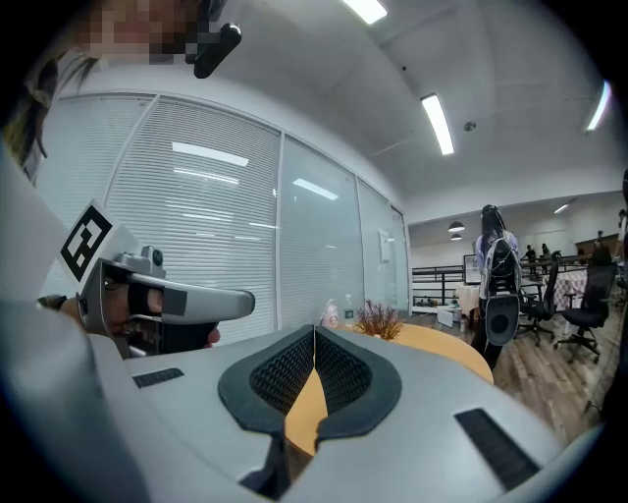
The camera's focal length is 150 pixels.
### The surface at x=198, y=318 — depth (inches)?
It's roughly 3.5 in from the lens.

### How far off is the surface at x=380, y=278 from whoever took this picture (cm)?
It's 201.5 cm away.

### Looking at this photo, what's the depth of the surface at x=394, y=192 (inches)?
115.1 in or so.

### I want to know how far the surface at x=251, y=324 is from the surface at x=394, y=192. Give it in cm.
approx 349.9 cm

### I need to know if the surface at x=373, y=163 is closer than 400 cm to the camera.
Yes

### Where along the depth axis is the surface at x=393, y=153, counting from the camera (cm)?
Maybe 270.2 cm.

